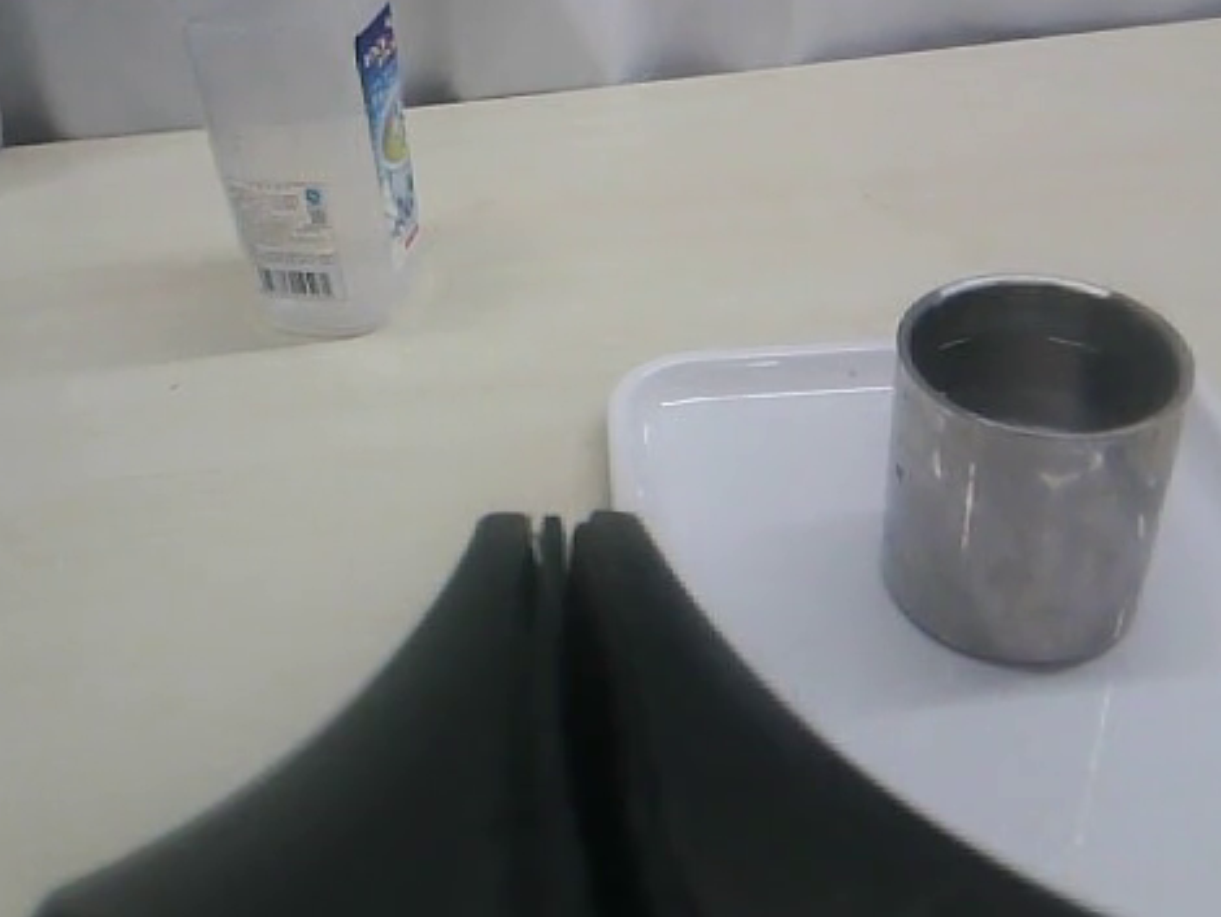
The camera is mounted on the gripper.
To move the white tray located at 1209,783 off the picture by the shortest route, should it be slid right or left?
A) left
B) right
B
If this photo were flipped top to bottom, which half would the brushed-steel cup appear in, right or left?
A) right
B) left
A
